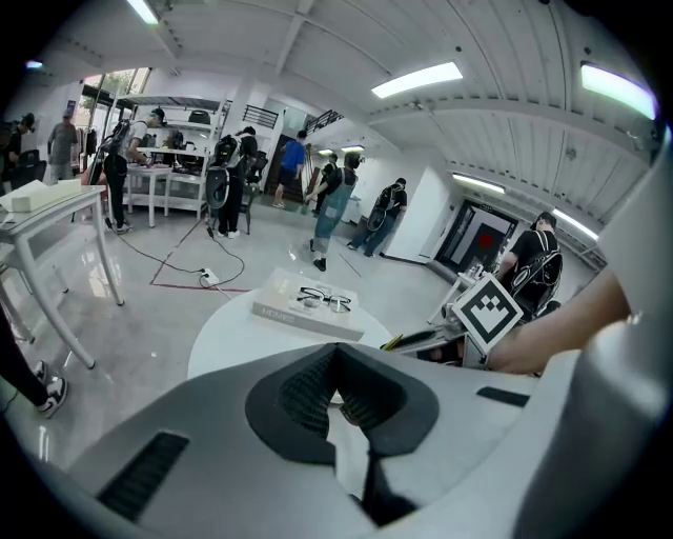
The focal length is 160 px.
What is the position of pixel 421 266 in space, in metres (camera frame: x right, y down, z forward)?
(2.717, -0.032, 4.723)

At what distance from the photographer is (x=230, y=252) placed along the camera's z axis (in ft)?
5.57

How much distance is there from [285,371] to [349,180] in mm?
2057

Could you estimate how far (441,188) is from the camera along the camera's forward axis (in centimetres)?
342.6

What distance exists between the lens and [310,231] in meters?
3.60

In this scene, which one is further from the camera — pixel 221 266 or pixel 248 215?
pixel 248 215

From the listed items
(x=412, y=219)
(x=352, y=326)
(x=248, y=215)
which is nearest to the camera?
(x=352, y=326)

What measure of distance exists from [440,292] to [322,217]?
3179mm

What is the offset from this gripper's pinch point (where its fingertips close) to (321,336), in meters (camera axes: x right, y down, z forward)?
(-0.044, 0.110, 0.249)

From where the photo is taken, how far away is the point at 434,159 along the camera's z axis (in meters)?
2.86

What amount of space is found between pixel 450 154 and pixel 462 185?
4.056ft

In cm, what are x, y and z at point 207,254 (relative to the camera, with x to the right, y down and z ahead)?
(-143.5, -15.2, 148.1)

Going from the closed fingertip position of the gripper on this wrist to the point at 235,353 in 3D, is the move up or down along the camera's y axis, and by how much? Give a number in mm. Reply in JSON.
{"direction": "down", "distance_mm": 108}

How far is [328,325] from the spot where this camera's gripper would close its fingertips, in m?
0.27

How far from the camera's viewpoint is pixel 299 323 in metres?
0.35

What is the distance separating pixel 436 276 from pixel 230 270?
17.414 feet

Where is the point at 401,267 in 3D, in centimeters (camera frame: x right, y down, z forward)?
(158.1, 0.1, 370.3)

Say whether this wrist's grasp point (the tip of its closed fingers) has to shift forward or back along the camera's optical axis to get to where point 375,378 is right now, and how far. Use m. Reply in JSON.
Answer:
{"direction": "back", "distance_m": 0.030}

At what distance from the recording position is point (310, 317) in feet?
1.18

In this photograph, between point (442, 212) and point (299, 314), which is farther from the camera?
point (442, 212)

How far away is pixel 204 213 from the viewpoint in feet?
7.60

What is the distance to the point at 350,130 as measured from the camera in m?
3.36

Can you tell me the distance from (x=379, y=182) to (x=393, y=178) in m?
0.45

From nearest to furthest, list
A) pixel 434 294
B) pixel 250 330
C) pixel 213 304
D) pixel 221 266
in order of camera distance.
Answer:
pixel 250 330, pixel 213 304, pixel 221 266, pixel 434 294

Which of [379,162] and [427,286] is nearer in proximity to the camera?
[427,286]

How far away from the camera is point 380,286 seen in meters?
2.39

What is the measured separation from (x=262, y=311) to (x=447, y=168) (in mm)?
4734
